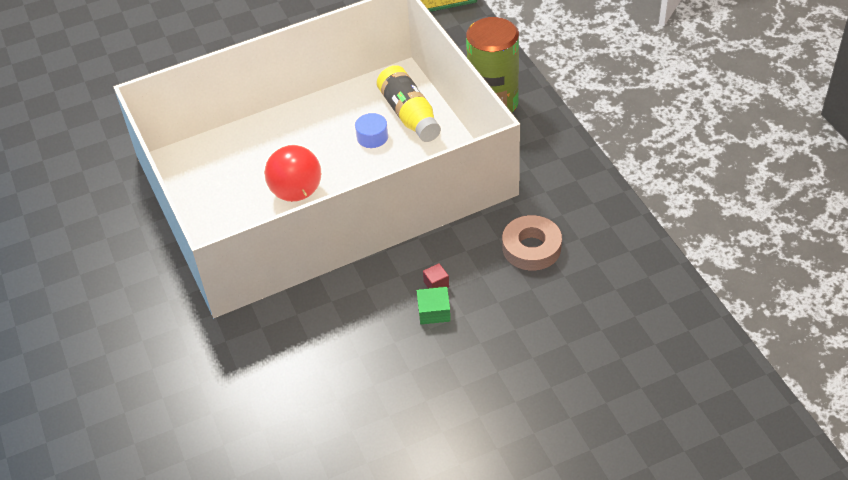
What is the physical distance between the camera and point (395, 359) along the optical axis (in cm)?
130.1

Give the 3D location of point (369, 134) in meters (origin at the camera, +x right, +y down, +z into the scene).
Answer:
(-0.069, -0.134, 1.497)

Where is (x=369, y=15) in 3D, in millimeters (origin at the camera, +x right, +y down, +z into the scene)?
(-71, -294, 1544)

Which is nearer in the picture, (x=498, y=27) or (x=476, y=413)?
(x=476, y=413)

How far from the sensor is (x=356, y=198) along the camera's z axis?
52.08 inches

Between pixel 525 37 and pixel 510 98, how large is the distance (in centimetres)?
140.5

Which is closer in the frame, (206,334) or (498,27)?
(206,334)

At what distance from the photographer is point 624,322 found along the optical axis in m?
1.318

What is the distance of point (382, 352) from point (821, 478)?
0.476 meters

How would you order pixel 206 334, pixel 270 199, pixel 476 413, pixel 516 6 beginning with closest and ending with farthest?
pixel 476 413
pixel 206 334
pixel 270 199
pixel 516 6

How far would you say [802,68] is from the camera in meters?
2.759

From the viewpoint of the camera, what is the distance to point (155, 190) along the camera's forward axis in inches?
56.97

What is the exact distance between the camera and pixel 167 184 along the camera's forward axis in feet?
4.897

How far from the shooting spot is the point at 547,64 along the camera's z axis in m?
2.815

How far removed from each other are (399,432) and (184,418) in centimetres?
23.3

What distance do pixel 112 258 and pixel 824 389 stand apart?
54.16 inches

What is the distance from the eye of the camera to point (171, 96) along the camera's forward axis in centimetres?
148.8

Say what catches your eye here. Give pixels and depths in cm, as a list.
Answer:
- cylinder (371, 130): 150.2 cm
- block (435, 277): 134.6 cm
